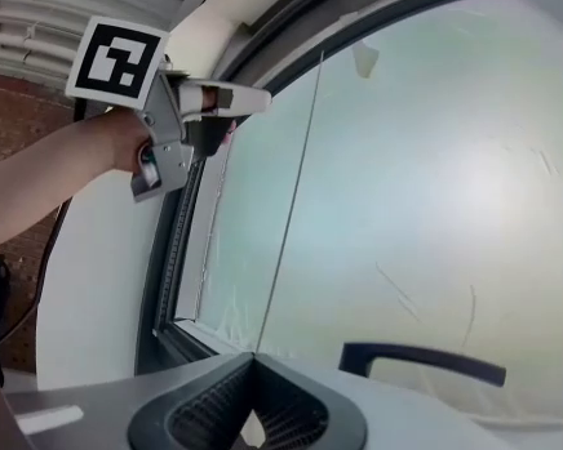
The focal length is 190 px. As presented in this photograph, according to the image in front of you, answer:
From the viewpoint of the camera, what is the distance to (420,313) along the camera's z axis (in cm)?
14.0

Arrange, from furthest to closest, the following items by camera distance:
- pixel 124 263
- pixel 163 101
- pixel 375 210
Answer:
pixel 124 263
pixel 375 210
pixel 163 101

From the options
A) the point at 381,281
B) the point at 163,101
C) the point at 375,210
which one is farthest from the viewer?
the point at 375,210

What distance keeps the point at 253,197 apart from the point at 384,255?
0.845 feet

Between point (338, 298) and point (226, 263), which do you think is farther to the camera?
point (226, 263)

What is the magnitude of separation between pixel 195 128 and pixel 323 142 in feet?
0.604

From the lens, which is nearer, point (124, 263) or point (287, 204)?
point (287, 204)

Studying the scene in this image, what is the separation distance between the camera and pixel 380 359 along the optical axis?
136 mm

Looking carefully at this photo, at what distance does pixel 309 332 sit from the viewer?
202mm

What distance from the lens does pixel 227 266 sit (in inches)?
14.21

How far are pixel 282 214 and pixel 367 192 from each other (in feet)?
0.426

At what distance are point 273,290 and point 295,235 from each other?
83 mm

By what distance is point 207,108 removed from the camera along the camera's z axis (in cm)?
15.8

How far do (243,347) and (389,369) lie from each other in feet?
0.687

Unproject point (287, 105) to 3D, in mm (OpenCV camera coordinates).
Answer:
(17, -258, 400)

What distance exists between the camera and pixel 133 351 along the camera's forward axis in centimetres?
32.5

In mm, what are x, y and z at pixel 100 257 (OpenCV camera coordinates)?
(-402, 58, 322)

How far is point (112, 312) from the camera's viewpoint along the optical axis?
31.6 cm

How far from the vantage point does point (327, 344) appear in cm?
18.2

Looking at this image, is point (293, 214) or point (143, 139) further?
point (293, 214)

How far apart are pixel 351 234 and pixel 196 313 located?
37.3 cm

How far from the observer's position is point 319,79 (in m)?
0.350

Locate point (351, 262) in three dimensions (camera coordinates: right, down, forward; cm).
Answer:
(7.5, 3.8, 20.2)
